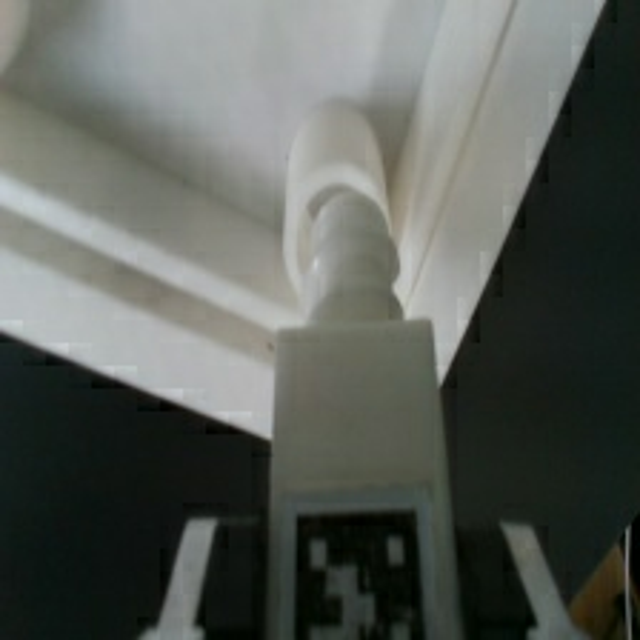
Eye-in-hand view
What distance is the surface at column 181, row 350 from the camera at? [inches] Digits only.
6.0
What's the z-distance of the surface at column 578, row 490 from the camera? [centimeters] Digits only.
22.4
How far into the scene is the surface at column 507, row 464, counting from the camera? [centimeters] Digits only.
21.6
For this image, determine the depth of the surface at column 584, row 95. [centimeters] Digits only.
15.3
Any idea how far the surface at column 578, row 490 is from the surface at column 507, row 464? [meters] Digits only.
0.040
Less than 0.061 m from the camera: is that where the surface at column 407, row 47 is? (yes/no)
No
